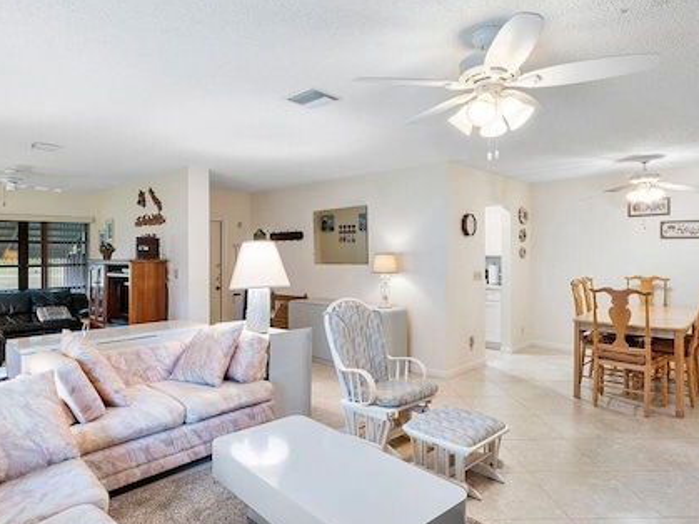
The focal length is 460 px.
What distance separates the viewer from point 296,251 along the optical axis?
23.2 feet

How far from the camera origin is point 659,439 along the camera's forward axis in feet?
11.7

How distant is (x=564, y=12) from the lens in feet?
6.49

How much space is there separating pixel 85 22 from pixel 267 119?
1.58 m

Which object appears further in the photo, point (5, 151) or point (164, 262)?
point (164, 262)

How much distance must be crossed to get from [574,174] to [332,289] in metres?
3.55

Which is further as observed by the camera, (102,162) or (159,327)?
(102,162)

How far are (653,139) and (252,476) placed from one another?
4.29 m

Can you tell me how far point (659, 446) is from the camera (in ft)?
11.3

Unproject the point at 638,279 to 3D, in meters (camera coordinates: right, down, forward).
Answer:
(3.57, 0.21, 5.84)

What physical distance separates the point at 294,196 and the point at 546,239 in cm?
378

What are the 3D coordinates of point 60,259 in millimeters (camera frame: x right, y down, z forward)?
(-4870, -46, 7699)

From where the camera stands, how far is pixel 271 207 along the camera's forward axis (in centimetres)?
749

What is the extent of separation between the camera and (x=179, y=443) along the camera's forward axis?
2.88 meters

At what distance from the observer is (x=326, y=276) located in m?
6.63

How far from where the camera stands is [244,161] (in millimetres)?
4979

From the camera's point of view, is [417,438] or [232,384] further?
[232,384]

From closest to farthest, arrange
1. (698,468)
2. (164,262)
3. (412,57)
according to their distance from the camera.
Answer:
(412,57)
(698,468)
(164,262)

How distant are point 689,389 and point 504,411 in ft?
5.96

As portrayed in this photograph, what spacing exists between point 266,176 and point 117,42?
3.84 meters

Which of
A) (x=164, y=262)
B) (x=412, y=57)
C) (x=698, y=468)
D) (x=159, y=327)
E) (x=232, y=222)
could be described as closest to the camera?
(x=412, y=57)

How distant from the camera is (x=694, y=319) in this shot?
4458 millimetres

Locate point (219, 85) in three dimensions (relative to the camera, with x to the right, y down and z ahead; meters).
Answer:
(-0.78, -1.06, 2.76)
